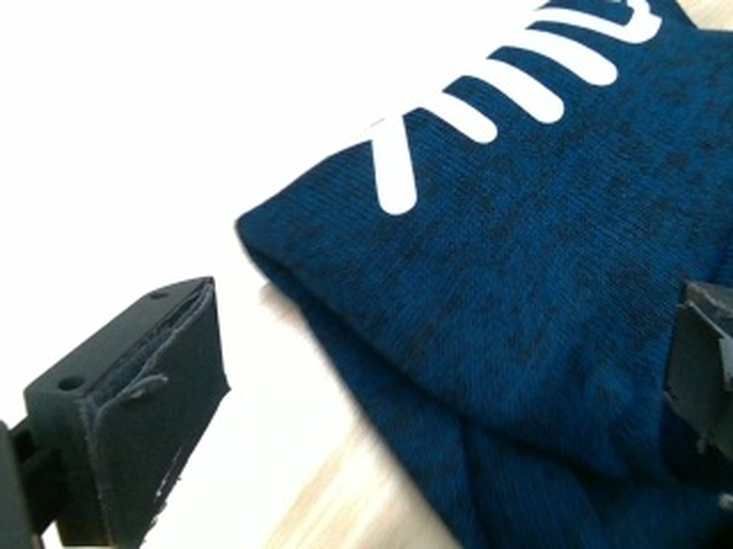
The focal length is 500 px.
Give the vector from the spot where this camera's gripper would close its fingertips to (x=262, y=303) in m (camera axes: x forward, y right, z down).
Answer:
(0.044, -0.049, 0.001)

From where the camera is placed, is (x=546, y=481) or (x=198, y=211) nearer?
(x=546, y=481)

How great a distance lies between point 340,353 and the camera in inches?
5.68

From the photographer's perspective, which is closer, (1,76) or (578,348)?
(578,348)

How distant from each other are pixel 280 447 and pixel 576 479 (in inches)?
3.02

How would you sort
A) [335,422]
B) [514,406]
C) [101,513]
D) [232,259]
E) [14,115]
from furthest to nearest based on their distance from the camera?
[14,115] → [232,259] → [335,422] → [514,406] → [101,513]

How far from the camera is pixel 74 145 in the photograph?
190 mm

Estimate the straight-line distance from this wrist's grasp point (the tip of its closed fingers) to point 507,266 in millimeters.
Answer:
29

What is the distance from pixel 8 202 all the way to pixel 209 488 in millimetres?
123

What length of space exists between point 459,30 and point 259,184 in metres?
0.123

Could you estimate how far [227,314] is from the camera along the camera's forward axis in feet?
0.509

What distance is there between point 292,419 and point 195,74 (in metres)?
0.151

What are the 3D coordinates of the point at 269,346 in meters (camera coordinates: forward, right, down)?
(0.150, -0.029, 0.021)

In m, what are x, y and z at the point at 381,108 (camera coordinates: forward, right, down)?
(0.201, 0.006, -0.067)

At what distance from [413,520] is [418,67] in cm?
17.6

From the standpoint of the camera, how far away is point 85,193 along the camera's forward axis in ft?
0.587

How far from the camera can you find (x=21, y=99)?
0.202 meters

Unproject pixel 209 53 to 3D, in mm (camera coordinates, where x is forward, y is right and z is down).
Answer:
(217, -67, -95)

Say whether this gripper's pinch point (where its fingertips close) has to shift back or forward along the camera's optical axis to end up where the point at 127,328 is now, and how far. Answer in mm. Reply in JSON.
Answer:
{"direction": "back", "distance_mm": 35}

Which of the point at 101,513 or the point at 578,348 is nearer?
the point at 101,513

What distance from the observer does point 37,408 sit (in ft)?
0.204

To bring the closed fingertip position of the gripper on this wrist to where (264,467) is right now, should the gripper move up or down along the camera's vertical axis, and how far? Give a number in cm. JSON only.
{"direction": "down", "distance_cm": 4.4}

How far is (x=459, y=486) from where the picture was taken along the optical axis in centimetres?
12.4

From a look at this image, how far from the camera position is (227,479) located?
0.132 meters

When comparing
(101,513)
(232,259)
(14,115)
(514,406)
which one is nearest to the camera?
(101,513)

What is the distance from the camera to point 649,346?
0.109 metres

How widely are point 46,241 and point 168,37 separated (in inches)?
4.29
